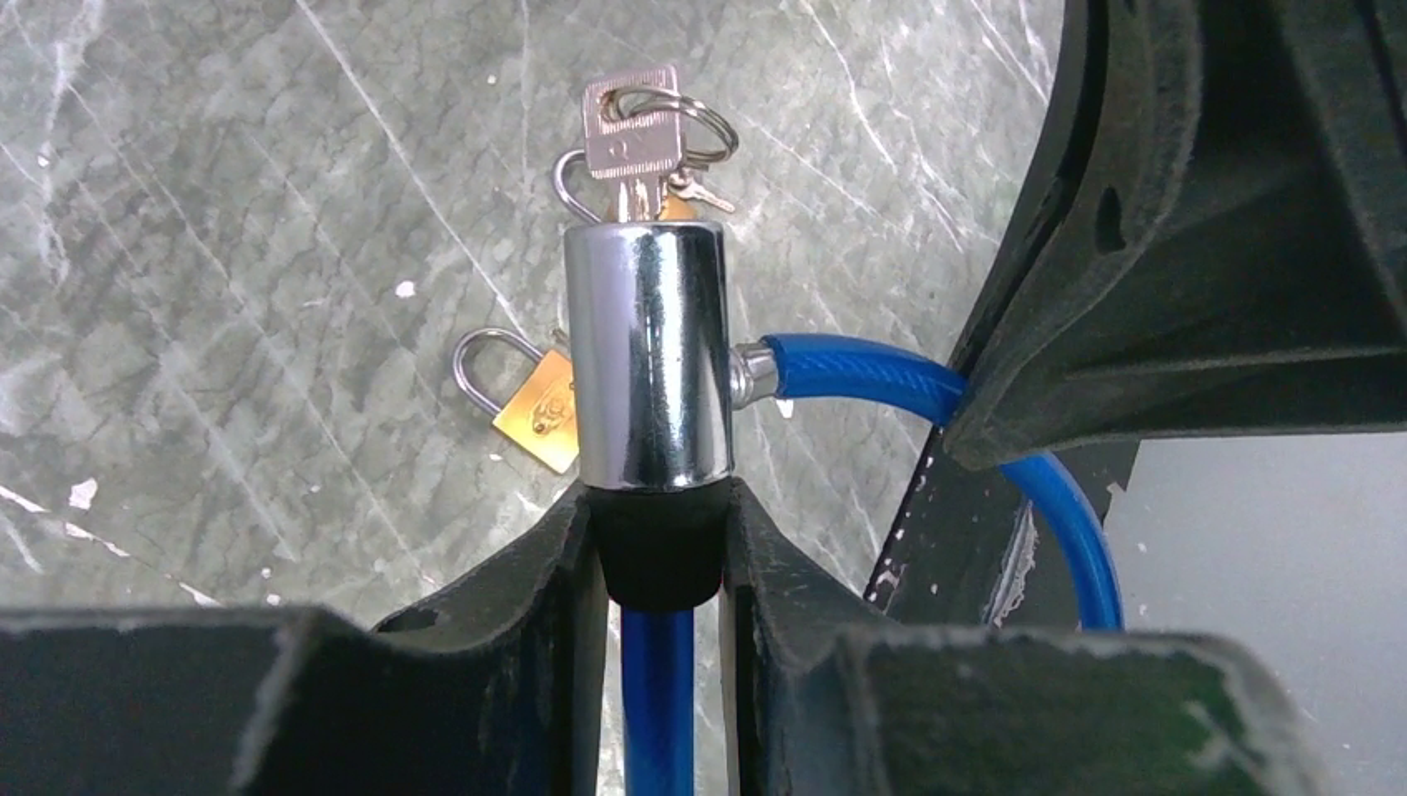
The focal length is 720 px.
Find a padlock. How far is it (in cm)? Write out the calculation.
Position in the image: (535, 418)
Endpoints: (497, 427), (554, 350)
Size in pixels = sqrt((554 - 497)**2 + (427 - 350)**2) = 96 px
True size ~ 3.5 cm
Depth = focal length * true size / size in pixels = 720 * 3.5 / 96 = 26.2 cm
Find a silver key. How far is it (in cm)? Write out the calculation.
Position in the image: (632, 145)
Endpoints: (586, 150), (682, 139)
Size in pixels = sqrt((682 - 586)**2 + (150 - 139)**2) = 97 px
True size ~ 1.6 cm
Depth = focal length * true size / size in pixels = 720 * 1.6 / 97 = 11.9 cm
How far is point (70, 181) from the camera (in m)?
0.223
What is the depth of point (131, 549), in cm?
21.0
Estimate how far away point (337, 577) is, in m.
0.231
